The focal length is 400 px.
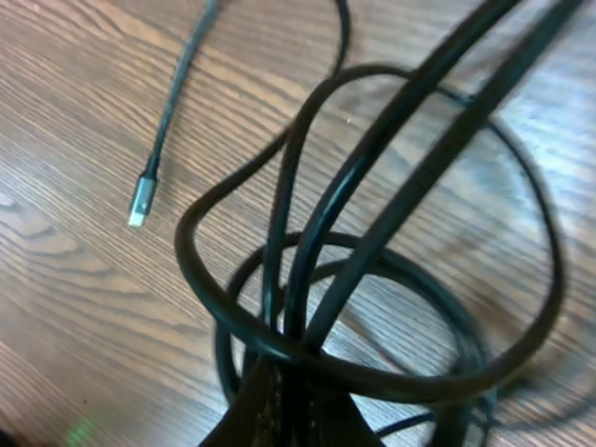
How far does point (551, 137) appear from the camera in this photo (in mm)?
185

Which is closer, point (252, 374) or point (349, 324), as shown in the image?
point (252, 374)

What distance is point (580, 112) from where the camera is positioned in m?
0.180

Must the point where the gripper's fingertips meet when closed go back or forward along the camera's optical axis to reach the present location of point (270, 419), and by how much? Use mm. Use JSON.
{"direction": "back", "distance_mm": 33}

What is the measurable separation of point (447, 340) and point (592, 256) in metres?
0.080

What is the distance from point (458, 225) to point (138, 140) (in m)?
0.202

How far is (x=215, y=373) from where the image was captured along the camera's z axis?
26.9 cm

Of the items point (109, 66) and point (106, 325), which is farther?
point (106, 325)

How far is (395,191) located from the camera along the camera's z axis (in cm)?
21.3

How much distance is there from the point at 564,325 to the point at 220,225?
7.60 inches

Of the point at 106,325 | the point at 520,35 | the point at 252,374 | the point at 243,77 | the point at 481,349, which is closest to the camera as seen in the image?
the point at 252,374

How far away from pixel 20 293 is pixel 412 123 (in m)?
0.323

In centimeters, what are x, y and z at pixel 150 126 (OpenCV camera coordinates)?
(-9.4, -6.2, 25.8)

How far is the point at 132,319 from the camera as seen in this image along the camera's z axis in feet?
0.939

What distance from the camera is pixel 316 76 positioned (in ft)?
0.715

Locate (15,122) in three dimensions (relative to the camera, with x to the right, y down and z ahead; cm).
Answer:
(-21.0, -7.5, 29.7)

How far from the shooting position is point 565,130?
18.3cm

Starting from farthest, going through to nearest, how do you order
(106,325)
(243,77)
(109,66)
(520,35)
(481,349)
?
(106,325) → (109,66) → (243,77) → (481,349) → (520,35)

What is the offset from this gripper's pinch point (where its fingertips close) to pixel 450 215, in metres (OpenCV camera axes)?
(0.078, -0.038, 0.110)

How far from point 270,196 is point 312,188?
0.086 feet

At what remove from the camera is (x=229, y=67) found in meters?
0.234

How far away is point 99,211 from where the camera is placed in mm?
282

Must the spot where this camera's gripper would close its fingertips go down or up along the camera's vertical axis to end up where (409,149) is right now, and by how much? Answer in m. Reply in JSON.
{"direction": "up", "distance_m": 0.072}

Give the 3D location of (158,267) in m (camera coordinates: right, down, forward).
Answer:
(-0.094, 0.030, 0.272)

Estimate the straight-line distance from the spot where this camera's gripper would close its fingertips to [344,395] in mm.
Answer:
28

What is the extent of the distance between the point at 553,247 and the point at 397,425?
0.129 metres

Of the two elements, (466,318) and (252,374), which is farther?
(466,318)
